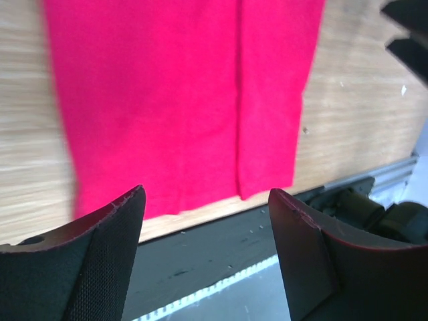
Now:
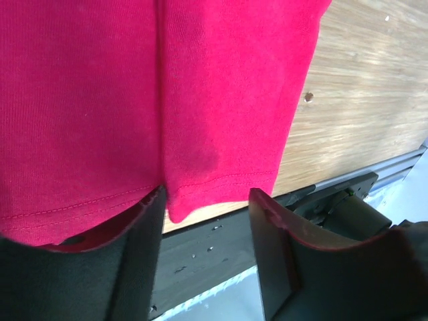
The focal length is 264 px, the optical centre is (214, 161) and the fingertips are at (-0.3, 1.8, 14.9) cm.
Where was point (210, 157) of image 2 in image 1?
[259, 165]
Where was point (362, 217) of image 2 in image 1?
[364, 207]
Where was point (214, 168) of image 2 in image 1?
[261, 171]
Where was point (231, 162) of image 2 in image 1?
[269, 168]
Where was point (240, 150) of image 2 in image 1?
[272, 162]
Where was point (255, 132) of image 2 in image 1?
[278, 152]
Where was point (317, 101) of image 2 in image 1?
[311, 132]
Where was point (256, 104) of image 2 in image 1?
[277, 137]
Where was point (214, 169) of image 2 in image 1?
[261, 172]
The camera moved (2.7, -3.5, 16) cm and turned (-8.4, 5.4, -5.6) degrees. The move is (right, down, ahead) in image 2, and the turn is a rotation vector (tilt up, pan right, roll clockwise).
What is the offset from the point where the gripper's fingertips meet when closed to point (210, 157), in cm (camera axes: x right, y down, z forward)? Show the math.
In image 1: (259, 165)
Lens distortion: small
Without the rotation = (259, 165) rotated by (8.4, -5.4, 5.6) degrees = (235, 129)
Parallax in y = 129 - 157 = -28 px
Pixels from centre = 129 - 161 = -32 px
Depth = (focal length * move down - pixels from centre * move ahead) / parallax = (264 * (-3.5) - (-32) * 16) / (-28) = (-924 - (-512)) / (-28) = -412 / (-28) = 14.7 cm
Right of the camera = (x - centre x) * depth / focal length = (210 - 214) * 14.7 / 264 = -0.2 cm
Down from the camera = (y - centre y) * depth / focal length = (157 - 161) * 14.7 / 264 = -0.2 cm
Offset = (right, down, depth) - fingertips = (-0.2, -0.2, 14.7) - (-0.3, 1.8, 14.9) = (0.1, -2.0, -0.2) cm
Would the fingertips close on that exact spot? maybe
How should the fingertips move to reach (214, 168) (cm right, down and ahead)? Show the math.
In image 1: (261, 171)
Lens distortion: small
Without the rotation = (261, 171) rotated by (8.4, -5.4, 5.6) degrees = (237, 136)
Parallax in y = 136 - 168 = -32 px
Pixels from centre = 136 - 161 = -25 px
Depth = (focal length * move down - pixels from centre * move ahead) / parallax = (264 * (-3.5) - (-25) * 16) / (-32) = (-924 - (-400)) / (-32) = -524 / (-32) = 16.4 cm
Right of the camera = (x - centre x) * depth / focal length = (214 - 214) * 16.4 / 264 = 0.0 cm
Down from the camera = (y - centre y) * depth / focal length = (168 - 161) * 16.4 / 264 = 0.4 cm
Offset = (right, down, depth) - fingertips = (0.0, 0.4, 16.4) - (-0.3, 1.8, 14.9) = (0.3, -1.4, 1.5) cm
Would the fingertips close on that exact spot? no
